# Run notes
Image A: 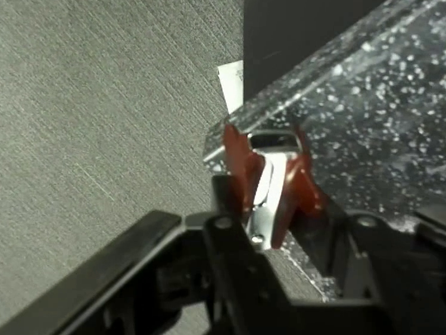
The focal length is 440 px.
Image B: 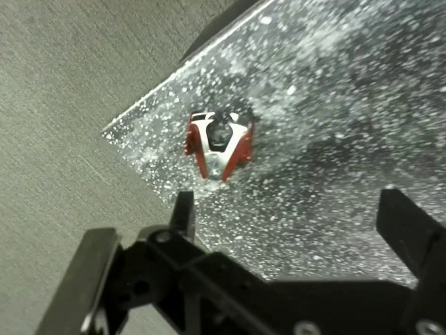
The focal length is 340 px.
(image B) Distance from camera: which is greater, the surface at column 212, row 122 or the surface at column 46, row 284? The surface at column 46, row 284
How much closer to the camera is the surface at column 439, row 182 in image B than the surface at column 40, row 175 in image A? 0.980 m
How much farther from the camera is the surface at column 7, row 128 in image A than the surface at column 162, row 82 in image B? 0.942 m
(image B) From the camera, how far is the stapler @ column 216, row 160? Around 0.258 m
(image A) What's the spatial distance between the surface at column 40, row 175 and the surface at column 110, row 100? Around 0.335 m
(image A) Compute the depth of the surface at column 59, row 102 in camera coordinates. Around 1.126 m
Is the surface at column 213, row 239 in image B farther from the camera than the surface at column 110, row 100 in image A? No
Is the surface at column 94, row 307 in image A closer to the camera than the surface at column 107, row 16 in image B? Yes
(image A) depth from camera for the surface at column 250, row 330 Around 0.082 m
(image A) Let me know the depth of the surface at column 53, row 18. Around 1.025 m
